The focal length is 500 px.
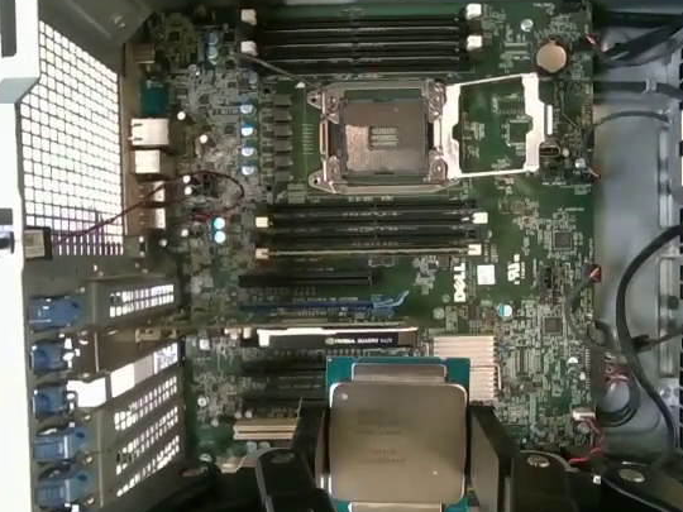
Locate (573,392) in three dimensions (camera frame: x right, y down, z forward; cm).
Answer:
(16.1, 9.5, 33.6)

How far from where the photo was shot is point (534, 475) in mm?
100

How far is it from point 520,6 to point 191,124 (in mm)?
238

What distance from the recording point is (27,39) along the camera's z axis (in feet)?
0.71

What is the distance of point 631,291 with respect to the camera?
1.157 ft

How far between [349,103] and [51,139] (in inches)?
7.09

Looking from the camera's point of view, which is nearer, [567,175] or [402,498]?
[402,498]

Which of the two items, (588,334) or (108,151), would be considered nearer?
(108,151)

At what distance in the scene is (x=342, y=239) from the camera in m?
0.34

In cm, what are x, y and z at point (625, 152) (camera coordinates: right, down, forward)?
(20.4, -7.5, 35.2)

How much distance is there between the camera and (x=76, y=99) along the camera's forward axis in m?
0.27

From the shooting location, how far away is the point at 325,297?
34.4 cm

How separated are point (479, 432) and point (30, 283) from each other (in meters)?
0.20

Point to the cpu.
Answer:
(396, 440)

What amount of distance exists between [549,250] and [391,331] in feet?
0.46

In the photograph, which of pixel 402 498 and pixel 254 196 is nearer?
pixel 402 498

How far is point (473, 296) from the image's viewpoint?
0.34 m

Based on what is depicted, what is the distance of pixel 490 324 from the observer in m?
0.34
